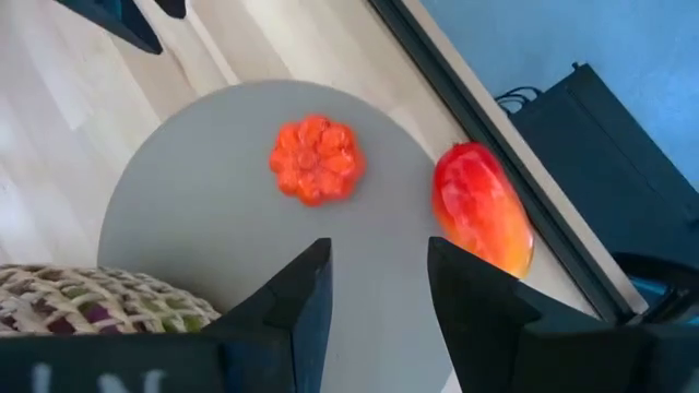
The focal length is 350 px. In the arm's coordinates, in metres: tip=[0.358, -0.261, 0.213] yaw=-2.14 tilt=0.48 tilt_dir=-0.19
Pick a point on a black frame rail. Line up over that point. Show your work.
Black frame rail: pixel (481, 109)
Where the gripper would land: (403, 234)
Offset right in the picture ≈ 0.069 m
Offset up in the picture ≈ 0.108 m
Picture right, in the arm's axes = (cos(yaw), sin(yaw)) = (cos(-2.14), sin(-2.14)) = (-0.539, -0.842)
Picture up, in the arm's axes = (-sin(yaw), cos(yaw)) = (0.842, -0.539)
Move = offset right · picture right + offset up · picture up = 0.069 · (-0.539, -0.842) + 0.108 · (0.842, -0.539) = (0.054, -0.116) m
Goal = tip + move = (0.358, -0.261) + (0.054, -0.116) = (0.412, -0.377) m
Length of the move = √(0.054² + (-0.116)²) = 0.128 m
Lined up to begin with (within 0.02 m)? 0.128 ≥ 0.02, so no
